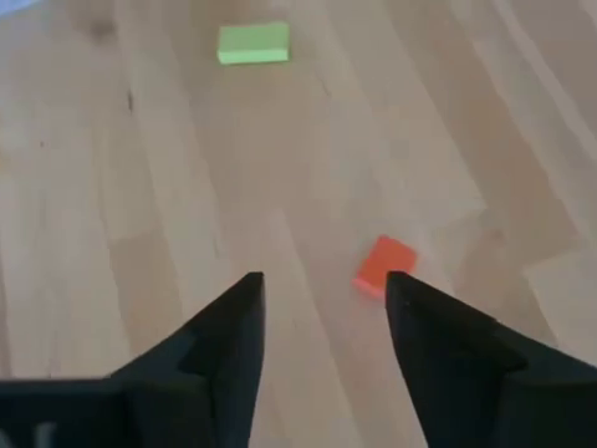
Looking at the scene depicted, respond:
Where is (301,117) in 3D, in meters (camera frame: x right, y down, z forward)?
(0.002, -0.087, 0.329)

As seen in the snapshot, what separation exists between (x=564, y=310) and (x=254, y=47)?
0.998 feet

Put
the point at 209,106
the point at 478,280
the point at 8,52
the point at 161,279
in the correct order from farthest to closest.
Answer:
the point at 8,52
the point at 209,106
the point at 161,279
the point at 478,280

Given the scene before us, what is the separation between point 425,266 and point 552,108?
15.6 centimetres

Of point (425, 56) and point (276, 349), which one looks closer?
point (276, 349)

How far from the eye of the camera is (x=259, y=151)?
1.068ft

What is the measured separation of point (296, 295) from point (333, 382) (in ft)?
0.209

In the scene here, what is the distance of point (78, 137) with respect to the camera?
13.90 inches

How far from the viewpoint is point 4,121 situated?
0.370 m

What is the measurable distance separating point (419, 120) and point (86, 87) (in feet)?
0.985

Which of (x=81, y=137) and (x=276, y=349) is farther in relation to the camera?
(x=81, y=137)

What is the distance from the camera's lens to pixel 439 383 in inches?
3.03

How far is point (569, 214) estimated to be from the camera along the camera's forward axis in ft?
0.917

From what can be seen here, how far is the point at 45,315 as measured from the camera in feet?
1.014

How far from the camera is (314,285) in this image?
289mm

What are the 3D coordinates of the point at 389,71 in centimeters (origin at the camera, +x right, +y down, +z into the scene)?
(7.5, -12.5, 33.0)

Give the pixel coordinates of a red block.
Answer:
[384,266]

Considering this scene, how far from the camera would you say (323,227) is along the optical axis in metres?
0.301
